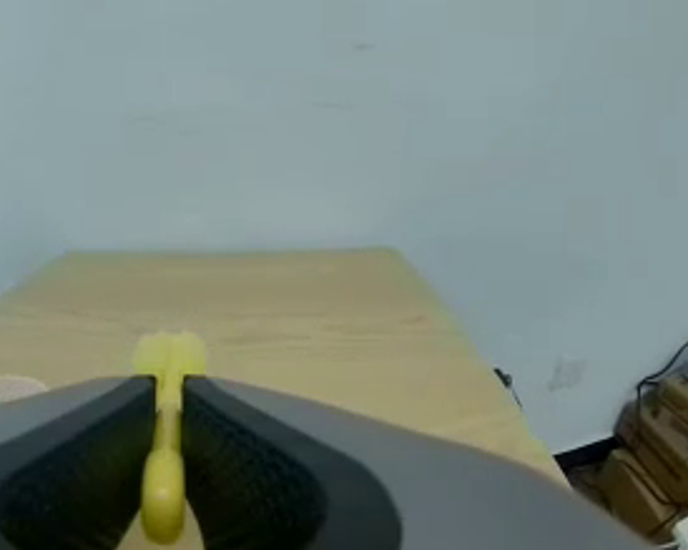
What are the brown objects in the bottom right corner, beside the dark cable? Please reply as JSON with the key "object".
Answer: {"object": "cardboard boxes"}
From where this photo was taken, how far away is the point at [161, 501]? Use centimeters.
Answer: 8.6
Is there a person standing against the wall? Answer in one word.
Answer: No
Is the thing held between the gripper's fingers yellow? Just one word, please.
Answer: Yes
